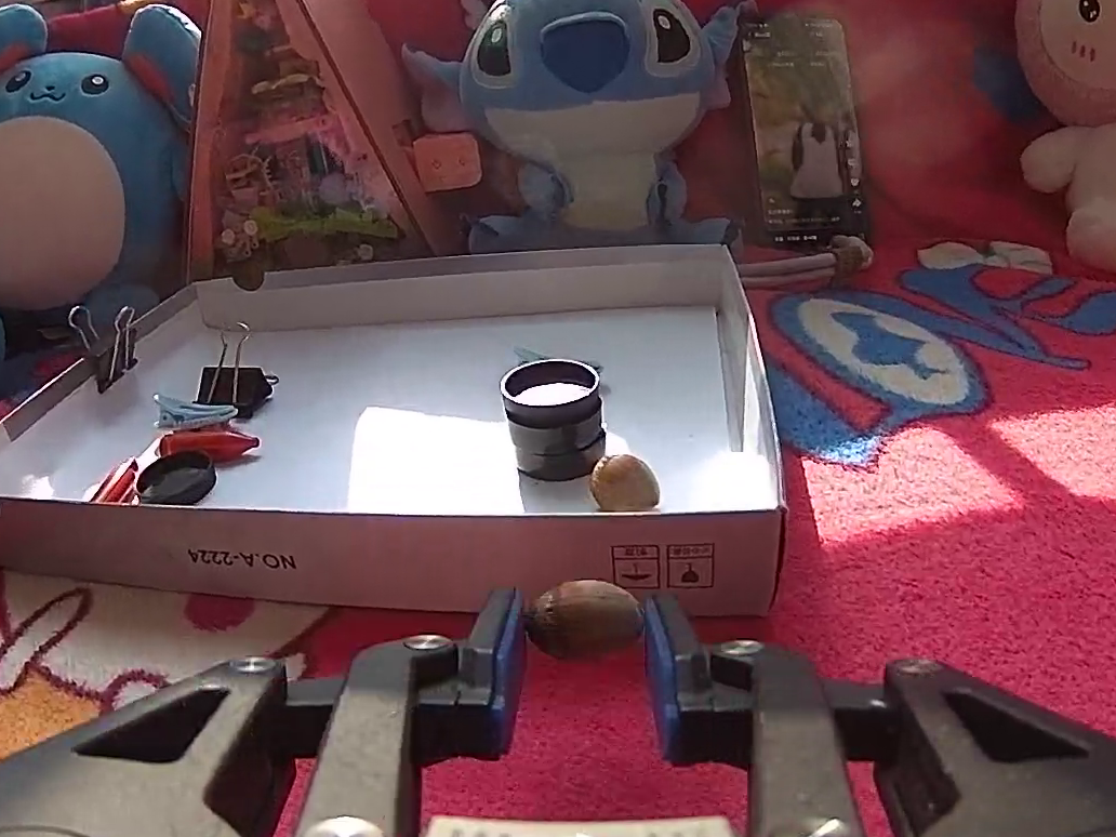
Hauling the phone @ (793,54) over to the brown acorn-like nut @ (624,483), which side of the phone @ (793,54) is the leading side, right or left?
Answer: left
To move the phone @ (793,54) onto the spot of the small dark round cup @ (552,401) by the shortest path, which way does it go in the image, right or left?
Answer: left
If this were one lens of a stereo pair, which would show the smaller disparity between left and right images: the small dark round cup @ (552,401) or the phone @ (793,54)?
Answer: the phone
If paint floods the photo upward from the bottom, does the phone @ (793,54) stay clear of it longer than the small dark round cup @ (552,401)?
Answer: yes
